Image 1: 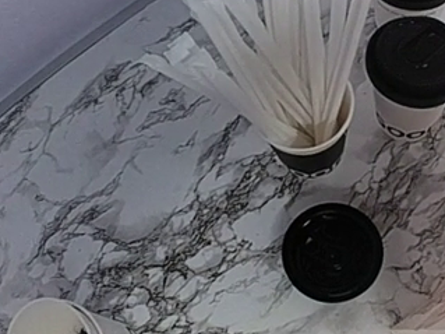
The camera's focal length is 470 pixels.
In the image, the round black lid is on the right.
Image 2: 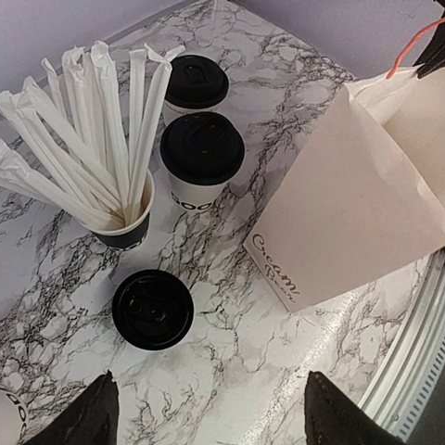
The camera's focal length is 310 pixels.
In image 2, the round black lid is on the left.
